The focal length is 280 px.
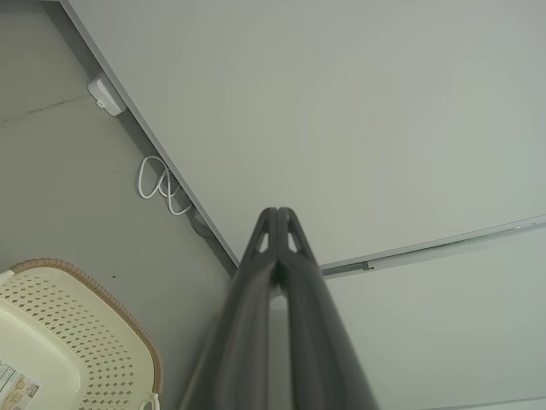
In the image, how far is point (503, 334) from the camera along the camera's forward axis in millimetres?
1016

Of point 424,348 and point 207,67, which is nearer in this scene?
point 207,67

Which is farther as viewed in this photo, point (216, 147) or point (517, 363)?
point (517, 363)

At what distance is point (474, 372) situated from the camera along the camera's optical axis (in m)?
1.18

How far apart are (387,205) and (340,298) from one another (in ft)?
1.39

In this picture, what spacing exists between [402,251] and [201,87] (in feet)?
2.46

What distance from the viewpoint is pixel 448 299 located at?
95.0 centimetres

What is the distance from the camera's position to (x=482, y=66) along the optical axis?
55.0 cm

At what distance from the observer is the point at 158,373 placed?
456 mm

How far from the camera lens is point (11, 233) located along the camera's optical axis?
0.45 meters

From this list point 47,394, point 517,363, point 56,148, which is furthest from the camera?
point 517,363

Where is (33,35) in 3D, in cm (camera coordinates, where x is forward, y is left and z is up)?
(56.7, 50.4, 35.7)

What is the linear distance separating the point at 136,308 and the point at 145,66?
21.74 inches

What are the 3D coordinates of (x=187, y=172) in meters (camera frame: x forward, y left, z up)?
(0.789, 0.239, 0.092)

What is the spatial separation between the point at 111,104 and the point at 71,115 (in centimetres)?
11.1

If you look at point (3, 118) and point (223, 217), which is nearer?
point (3, 118)

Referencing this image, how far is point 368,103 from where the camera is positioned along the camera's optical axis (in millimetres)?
626

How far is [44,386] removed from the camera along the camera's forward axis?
0.43m

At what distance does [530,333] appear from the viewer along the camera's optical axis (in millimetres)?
993

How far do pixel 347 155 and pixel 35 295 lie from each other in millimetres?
665

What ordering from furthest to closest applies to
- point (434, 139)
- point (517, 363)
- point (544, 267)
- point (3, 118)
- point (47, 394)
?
point (517, 363), point (544, 267), point (434, 139), point (3, 118), point (47, 394)

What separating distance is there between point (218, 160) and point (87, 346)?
1.585ft

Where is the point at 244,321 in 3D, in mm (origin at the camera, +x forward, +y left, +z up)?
(63, 6, -26)
